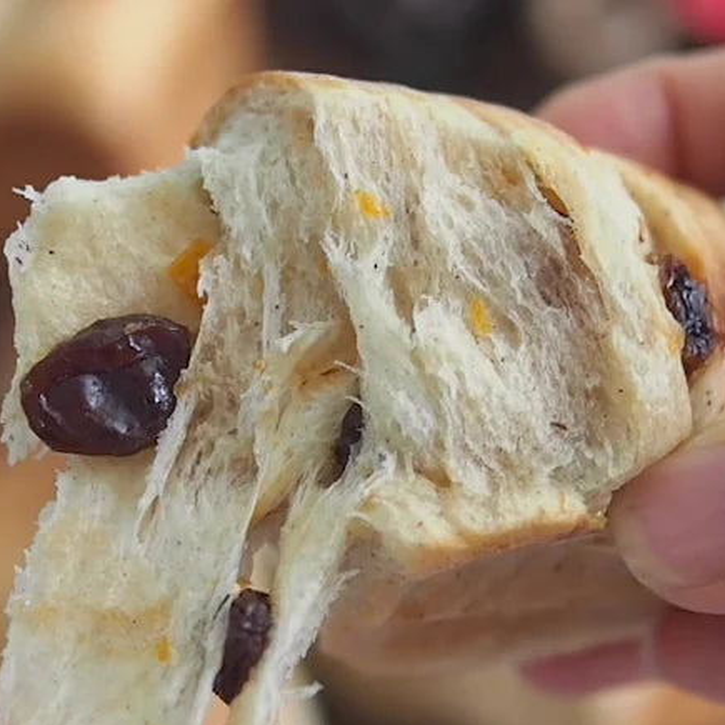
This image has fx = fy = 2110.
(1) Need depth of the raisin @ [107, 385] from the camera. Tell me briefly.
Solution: The distance between the lens and the raisin @ [107, 385] is 8.1 inches.
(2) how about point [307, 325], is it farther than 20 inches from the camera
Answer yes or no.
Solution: No
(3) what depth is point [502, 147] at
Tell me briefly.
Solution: Measured from the camera, point [502, 147] is 8.4 inches away.
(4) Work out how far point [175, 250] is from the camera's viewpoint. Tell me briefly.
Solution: From the viewpoint of this photo, point [175, 250] is 8.4 inches away.
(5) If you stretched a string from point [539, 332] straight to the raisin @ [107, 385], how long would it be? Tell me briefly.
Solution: Point [539, 332] and the raisin @ [107, 385] are 1.8 inches apart.
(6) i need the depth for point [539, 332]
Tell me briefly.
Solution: From where the picture was taken, point [539, 332] is about 8.5 inches away.
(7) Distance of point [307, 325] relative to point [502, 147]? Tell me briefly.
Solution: The segment joining point [502, 147] and point [307, 325] has a length of 1.1 inches.
